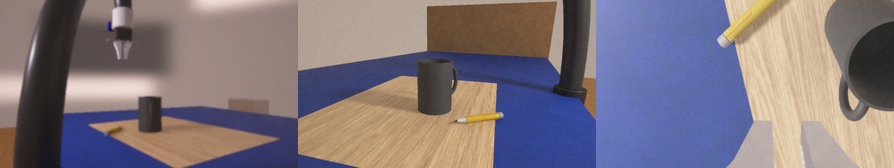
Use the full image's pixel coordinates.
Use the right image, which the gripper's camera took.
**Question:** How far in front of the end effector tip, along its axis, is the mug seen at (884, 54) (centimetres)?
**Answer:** 22 cm more.

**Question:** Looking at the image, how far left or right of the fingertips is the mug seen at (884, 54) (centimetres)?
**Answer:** Best guess: 12 cm to the right.

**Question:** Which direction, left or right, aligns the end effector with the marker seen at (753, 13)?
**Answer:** left

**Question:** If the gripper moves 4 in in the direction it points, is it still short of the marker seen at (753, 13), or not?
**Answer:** Yes.

